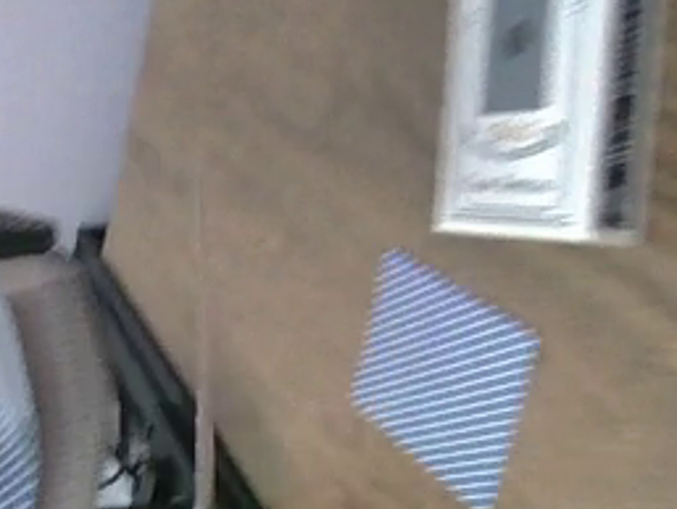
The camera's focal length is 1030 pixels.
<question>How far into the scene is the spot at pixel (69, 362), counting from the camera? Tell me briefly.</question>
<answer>21.0 cm, roughly.</answer>
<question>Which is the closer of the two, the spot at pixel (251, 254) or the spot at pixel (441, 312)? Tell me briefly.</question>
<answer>Looks like the spot at pixel (441, 312).</answer>
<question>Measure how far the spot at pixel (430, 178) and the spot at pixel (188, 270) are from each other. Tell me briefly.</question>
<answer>They're about 21.5 cm apart.</answer>
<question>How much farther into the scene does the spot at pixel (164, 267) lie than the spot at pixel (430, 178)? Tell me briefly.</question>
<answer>Roughly 20.6 cm.</answer>
